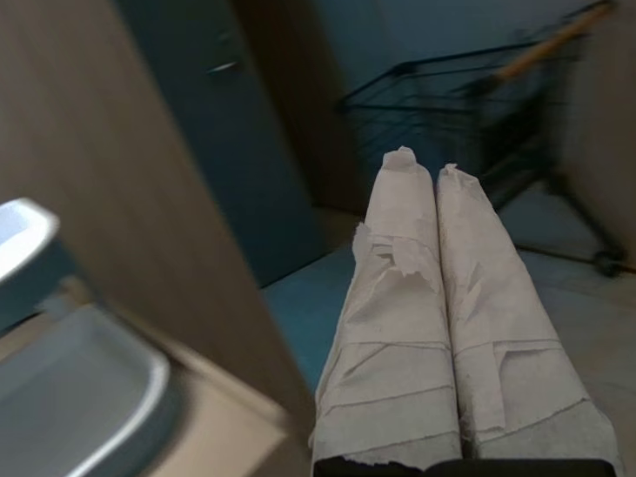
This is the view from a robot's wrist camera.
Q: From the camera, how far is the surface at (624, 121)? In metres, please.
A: Close to 1.38 m.
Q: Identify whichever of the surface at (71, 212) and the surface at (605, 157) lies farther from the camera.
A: The surface at (605, 157) sits farther back.
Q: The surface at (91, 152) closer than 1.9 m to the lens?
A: yep
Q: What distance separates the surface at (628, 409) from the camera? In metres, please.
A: I'd say 1.36 m.
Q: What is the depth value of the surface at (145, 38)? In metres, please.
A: Around 1.81 m.
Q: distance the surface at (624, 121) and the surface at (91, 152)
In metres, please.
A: 1.26 m or so.
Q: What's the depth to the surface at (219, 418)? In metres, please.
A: The camera is 0.73 m from the surface at (219, 418).
